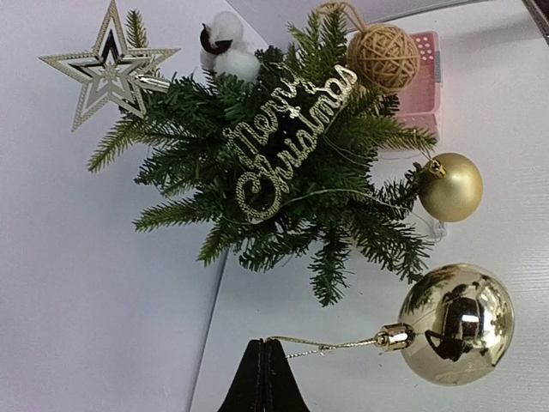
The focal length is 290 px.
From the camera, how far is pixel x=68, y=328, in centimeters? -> Roughly 38.0 centimeters
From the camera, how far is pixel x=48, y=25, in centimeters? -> Roughly 35.4 centimeters
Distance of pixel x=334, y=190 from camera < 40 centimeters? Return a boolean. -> True
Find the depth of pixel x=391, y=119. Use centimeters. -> Roughly 18.6 centimeters
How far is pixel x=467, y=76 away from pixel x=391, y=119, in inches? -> Roughly 16.5 inches
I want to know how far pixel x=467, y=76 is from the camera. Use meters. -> Roughly 0.428 meters
